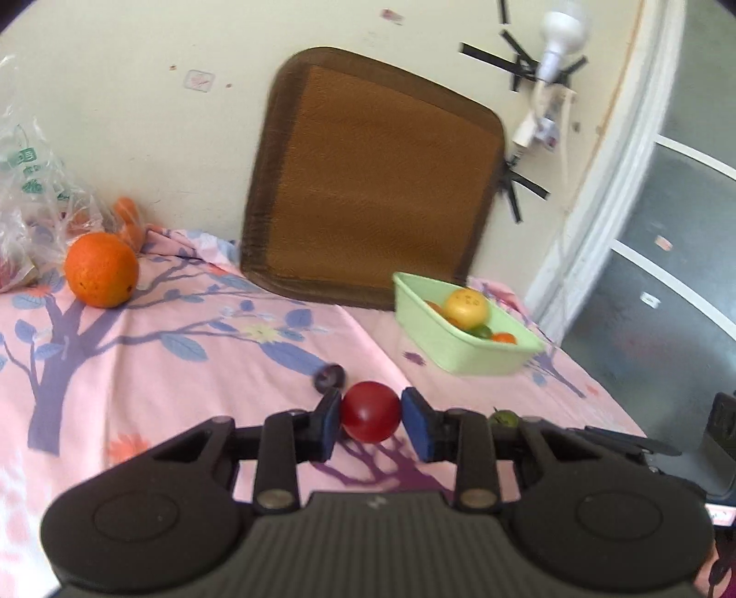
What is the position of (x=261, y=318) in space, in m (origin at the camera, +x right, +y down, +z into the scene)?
(-0.111, 0.002, 0.319)

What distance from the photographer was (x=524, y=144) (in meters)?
0.484

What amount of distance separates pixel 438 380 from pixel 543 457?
270 mm

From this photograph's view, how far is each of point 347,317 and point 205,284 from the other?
16.3 centimetres

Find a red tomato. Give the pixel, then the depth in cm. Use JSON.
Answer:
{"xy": [370, 417], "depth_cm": 13.7}

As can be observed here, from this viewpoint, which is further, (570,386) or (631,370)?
(631,370)

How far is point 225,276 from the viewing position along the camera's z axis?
1.224 ft

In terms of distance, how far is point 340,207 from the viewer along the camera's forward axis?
0.446 meters

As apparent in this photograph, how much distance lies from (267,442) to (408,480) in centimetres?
15.7

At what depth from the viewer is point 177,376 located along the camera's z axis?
207 mm

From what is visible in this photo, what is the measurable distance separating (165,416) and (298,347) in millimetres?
143

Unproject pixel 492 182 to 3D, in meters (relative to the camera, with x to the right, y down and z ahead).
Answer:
(0.195, -0.223, 0.520)

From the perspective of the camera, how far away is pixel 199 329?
0.858ft

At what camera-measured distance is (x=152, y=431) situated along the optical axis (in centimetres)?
16.1

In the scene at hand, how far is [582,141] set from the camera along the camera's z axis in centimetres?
57.7

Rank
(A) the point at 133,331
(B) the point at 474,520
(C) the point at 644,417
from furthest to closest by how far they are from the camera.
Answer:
(C) the point at 644,417, (A) the point at 133,331, (B) the point at 474,520

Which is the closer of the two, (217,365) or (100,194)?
(217,365)

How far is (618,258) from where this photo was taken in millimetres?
583
